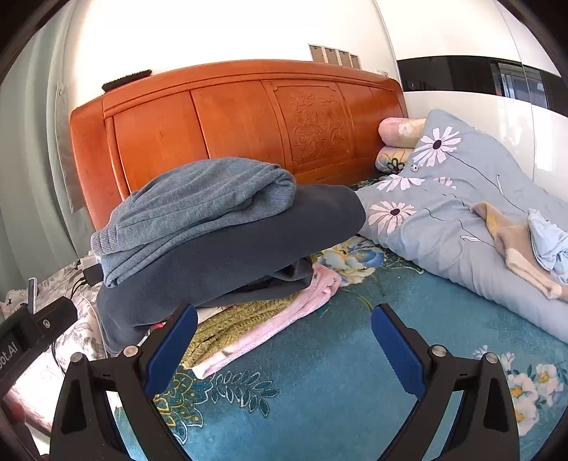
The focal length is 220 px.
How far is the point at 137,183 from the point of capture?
1.683 feet

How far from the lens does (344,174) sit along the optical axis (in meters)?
0.93

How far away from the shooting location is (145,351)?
64 millimetres

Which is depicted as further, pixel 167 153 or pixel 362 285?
pixel 167 153

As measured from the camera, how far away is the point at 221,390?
254mm

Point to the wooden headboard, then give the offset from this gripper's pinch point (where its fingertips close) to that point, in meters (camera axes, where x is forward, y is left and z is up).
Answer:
(231, 117), offset (0.477, 0.168, 0.443)

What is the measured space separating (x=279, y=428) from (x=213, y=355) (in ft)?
0.47

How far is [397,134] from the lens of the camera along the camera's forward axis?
838mm

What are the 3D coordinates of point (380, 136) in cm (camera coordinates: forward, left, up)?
(93.0, -49.5, 54.3)

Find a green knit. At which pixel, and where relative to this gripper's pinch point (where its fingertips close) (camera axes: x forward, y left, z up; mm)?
(231, 323), offset (148, 71, -72)

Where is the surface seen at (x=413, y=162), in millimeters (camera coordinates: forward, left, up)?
(711, -517, 320)

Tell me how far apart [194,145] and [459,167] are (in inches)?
35.54

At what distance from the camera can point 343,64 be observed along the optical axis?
918 mm

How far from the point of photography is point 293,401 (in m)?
0.23

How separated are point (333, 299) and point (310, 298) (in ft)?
0.19

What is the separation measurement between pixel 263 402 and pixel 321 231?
23.8 cm

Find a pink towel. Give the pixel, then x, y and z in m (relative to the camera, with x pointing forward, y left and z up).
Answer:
[284, 319], at (0.335, -0.002, -0.122)

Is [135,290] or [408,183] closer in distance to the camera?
[135,290]

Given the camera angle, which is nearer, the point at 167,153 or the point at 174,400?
the point at 174,400

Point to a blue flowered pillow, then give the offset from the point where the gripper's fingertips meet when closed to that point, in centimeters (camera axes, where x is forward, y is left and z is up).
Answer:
[462,199], offset (34.9, -53.2, 16.9)

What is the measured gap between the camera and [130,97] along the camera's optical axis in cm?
43.6
